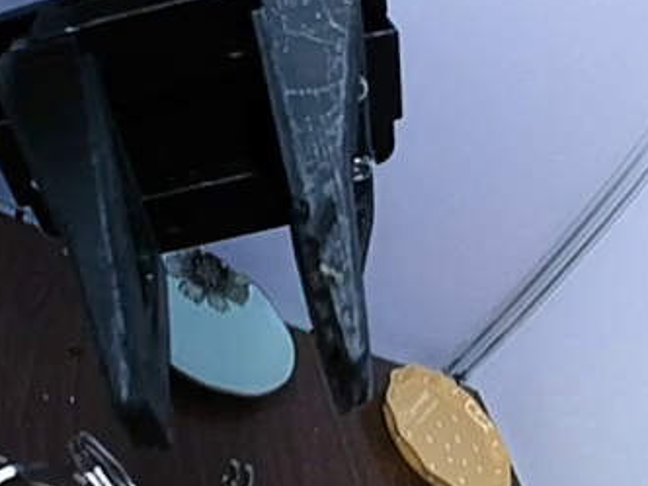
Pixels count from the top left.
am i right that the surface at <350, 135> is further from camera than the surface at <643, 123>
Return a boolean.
false

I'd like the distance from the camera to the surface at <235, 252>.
around 0.749 m

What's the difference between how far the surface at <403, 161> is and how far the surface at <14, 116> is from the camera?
around 0.630 m

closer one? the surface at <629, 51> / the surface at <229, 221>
the surface at <229, 221>

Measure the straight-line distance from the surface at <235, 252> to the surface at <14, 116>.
around 0.641 m

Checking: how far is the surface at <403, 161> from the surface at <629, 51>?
around 0.316 m

